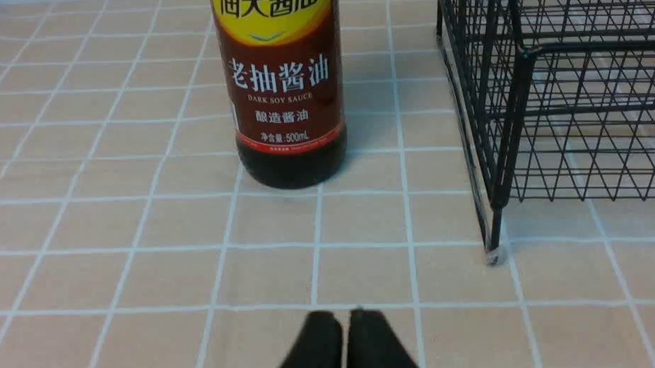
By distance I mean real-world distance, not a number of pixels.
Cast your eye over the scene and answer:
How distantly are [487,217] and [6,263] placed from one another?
0.25m

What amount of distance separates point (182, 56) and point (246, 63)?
187 mm

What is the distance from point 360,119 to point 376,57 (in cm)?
8.0

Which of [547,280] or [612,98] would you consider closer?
[547,280]

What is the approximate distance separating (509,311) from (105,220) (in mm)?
220

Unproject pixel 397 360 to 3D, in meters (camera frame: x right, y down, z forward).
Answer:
(0.010, 0.026, 0.093)

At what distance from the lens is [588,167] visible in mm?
368

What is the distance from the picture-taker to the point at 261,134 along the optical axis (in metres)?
0.35

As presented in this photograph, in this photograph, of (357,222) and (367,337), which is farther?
(357,222)

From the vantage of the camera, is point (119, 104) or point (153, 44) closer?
point (119, 104)

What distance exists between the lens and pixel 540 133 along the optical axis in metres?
0.39

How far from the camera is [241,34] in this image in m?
0.31

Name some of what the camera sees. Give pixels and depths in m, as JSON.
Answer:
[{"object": "soy bottle", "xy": [290, 64], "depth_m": 0.317}]

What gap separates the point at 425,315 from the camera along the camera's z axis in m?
0.30

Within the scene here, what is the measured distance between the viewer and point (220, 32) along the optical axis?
1.048ft

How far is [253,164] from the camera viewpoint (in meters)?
0.36

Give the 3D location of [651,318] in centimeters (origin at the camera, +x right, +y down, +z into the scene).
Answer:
(14.7, 6.1, 29.0)

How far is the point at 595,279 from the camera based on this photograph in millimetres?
308
